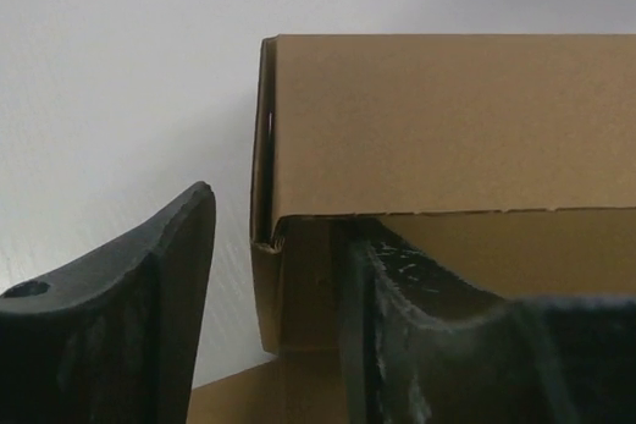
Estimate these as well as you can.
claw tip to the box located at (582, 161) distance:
8.0 cm
